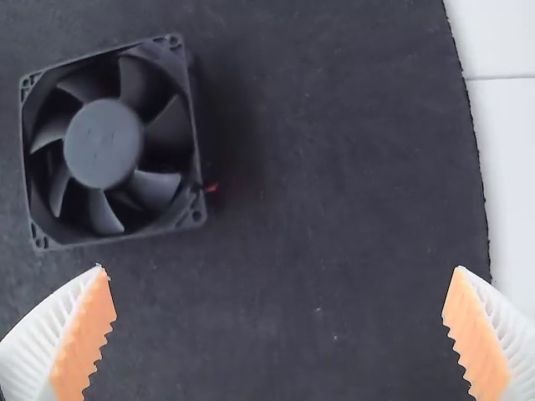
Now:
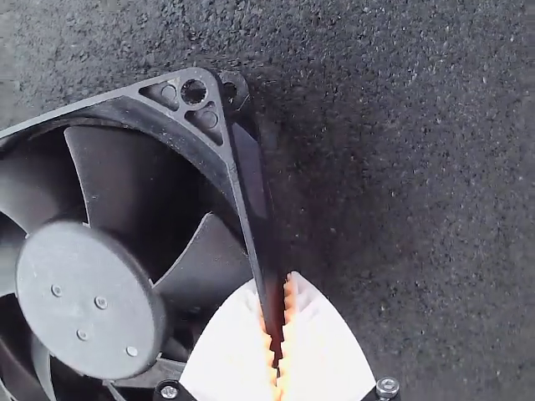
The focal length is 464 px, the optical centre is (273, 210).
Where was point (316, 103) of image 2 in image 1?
[232, 80]
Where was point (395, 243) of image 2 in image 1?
[269, 156]
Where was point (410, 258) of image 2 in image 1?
[277, 166]
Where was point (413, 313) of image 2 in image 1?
[280, 203]
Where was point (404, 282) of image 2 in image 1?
[274, 181]
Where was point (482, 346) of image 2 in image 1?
[330, 235]
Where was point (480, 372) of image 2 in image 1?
[332, 258]
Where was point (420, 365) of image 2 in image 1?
[288, 245]
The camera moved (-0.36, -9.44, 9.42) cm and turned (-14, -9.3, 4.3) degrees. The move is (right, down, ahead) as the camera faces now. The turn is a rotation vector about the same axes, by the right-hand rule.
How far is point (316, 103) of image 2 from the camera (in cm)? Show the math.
Match in image 1: (232, 80)
Lens distortion: too large to triangulate
Depth by eye ~ 11.7 cm
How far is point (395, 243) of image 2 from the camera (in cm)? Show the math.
Match in image 1: (269, 156)
Lens distortion: small
Corrected for the turn = (269, 156) rotated by (14, 9.3, -4.3) degrees = (338, 31)
Disparity in y = 31 - 243 = -212 px
Pixels from centre = 31 - 210 = -179 px
Depth = (focal length * move down - pixels from centre * move ahead) / disparity = (464 * (-9.44) - (-179) * 9.42) / (-212) = (-4380.16 - (-1686.18)) / (-212) = -2693.98 / (-212) = 12.7 cm
